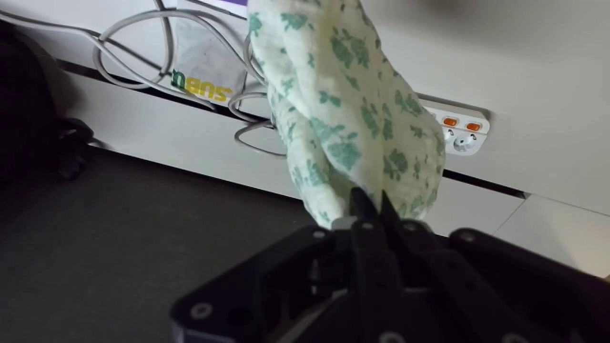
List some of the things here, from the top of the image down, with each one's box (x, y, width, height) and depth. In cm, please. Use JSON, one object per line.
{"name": "Subway wrapper", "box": [171, 0, 77, 105], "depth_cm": 59.0}
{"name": "black backpack", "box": [0, 21, 93, 166], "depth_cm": 62.3}
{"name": "white power strip", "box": [420, 100, 70, 56], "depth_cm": 61.1}

